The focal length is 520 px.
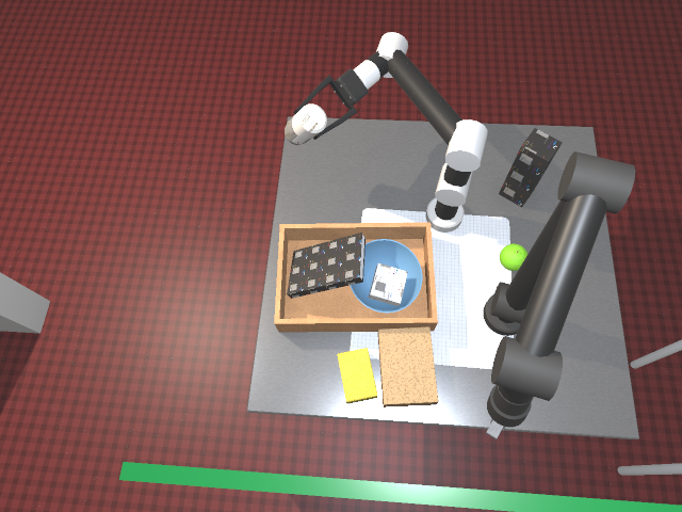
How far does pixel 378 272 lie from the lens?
1239mm

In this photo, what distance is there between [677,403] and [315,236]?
147.6 cm

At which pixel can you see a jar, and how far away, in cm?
(305, 124), 113.1 cm

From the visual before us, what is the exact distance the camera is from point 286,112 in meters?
2.418

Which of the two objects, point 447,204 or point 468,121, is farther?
point 447,204

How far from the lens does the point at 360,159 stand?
146.6 cm

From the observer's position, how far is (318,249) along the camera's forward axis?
1.281m

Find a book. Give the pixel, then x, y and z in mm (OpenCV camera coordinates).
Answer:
[327,266], at (-32, 24, 1230)

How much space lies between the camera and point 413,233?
4.341 feet

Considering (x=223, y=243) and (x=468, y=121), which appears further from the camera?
(x=223, y=243)

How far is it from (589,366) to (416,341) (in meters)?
0.414

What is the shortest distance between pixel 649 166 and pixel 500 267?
4.473ft

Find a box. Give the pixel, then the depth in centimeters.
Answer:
[407, 367], 118.0 centimeters

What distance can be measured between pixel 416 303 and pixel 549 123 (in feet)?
4.872

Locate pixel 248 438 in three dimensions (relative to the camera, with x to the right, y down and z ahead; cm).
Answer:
(-33.0, 65.4, 184.5)

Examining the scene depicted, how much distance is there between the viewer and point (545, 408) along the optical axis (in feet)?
3.868

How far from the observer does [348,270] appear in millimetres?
1190

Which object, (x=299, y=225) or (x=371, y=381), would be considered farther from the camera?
(x=299, y=225)

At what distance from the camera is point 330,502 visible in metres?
1.753

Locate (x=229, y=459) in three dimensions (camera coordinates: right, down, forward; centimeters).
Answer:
(-39.3, 71.7, 182.0)

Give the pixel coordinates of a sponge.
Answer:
(357, 376)
